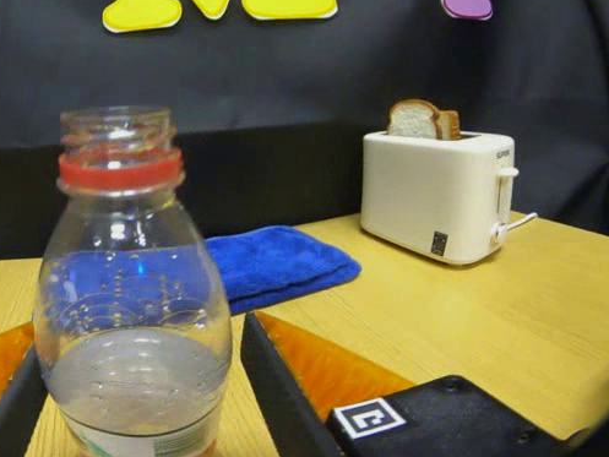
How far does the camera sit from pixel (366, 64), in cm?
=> 52.4 cm.
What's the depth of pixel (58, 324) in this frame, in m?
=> 0.085 m.
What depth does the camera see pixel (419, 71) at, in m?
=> 0.565 m.
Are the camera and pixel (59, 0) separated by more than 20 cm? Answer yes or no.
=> Yes.
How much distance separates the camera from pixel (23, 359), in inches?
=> 3.8 in.
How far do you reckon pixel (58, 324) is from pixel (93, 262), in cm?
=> 2.3 cm.
